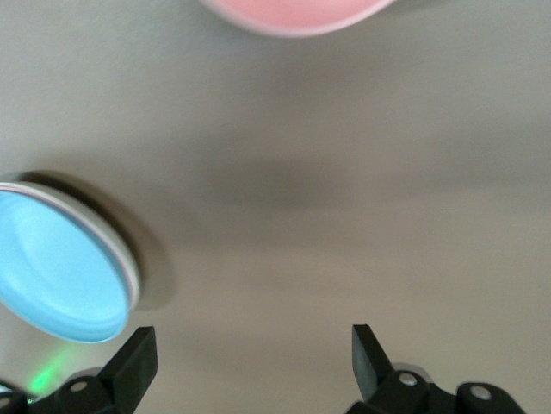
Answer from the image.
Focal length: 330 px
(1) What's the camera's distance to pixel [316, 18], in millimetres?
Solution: About 165 mm.
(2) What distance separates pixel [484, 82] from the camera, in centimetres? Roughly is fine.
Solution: About 19 cm.
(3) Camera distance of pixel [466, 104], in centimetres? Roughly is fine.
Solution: About 20 cm.
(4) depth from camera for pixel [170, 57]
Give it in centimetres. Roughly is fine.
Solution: About 23 cm.
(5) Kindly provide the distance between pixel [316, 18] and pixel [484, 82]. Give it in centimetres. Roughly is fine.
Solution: About 11 cm.
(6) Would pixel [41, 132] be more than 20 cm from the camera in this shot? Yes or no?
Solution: Yes.
